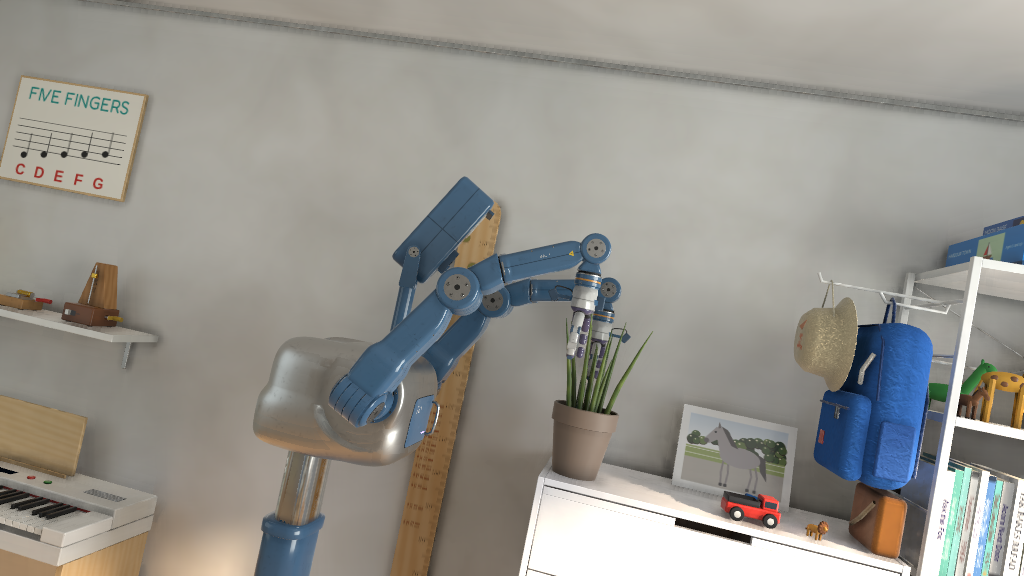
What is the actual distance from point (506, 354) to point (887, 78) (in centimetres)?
127.6

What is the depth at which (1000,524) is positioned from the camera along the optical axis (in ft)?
4.634

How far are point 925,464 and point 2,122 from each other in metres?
3.063

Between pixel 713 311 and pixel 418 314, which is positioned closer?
pixel 418 314

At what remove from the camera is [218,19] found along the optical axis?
2245 mm

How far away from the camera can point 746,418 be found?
1798 mm

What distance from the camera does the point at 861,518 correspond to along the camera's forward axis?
1522 mm

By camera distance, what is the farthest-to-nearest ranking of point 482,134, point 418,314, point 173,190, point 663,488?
point 173,190, point 482,134, point 663,488, point 418,314

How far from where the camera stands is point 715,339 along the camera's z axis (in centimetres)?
188.9

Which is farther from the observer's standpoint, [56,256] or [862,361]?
[56,256]

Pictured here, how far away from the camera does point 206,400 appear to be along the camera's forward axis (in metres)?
2.139

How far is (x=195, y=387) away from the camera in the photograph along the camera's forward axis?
2.149 m

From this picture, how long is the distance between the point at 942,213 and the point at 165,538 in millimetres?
2526

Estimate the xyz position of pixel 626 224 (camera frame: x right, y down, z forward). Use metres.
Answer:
(0.339, -0.188, 1.958)

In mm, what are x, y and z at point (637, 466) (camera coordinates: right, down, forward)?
(360, 512, 1897)

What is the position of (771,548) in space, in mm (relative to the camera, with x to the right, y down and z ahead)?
(575, 577, 1465)

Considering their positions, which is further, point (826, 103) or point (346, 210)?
point (346, 210)

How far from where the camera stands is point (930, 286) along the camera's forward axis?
1.806m

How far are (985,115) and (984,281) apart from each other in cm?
52.8

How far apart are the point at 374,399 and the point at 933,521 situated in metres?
1.226

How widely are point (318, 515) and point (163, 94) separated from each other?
5.012 feet

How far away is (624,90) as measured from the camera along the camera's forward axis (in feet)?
6.533

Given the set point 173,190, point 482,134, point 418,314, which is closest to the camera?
point 418,314
